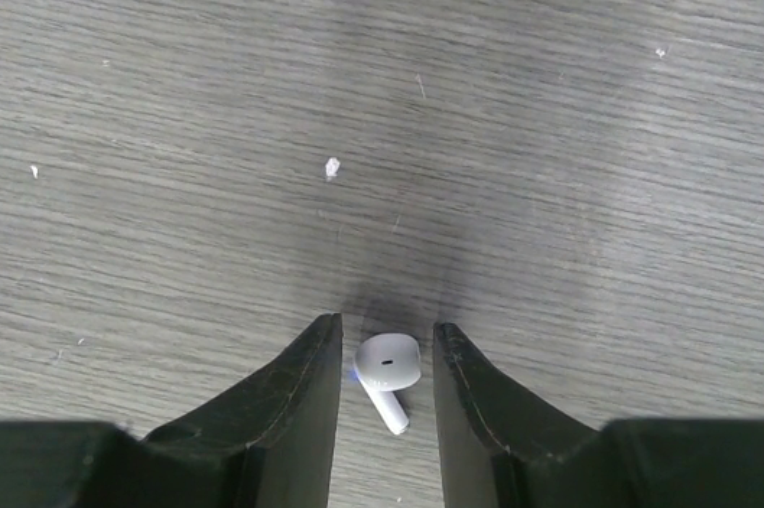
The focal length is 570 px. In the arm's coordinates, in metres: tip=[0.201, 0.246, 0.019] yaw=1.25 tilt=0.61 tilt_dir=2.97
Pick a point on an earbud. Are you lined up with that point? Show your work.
Earbud: at (387, 361)
Going straight down, the gripper lands at: (384, 338)
Error right in the image ≈ 0.001 m
Error up in the image ≈ -0.005 m
Image right, in the arm's axes = (cos(yaw), sin(yaw)) = (cos(1.25), sin(1.25)) = (0.315, 0.949)
Image up, in the arm's axes = (-sin(yaw), cos(yaw)) = (-0.949, 0.315)
Move = error right × image right + error up × image up = 0.001 × (0.315, 0.949) + (-0.005) × (-0.949, 0.315) = (0.005, -0.001) m
New position = tip + move = (0.201, 0.246) + (0.005, -0.001) = (0.206, 0.245) m
Distance to move = √(0.005² + (-0.001)²) = 0.005 m
Lined up (within 0.02 m)? 0.005 < 0.02, so yes
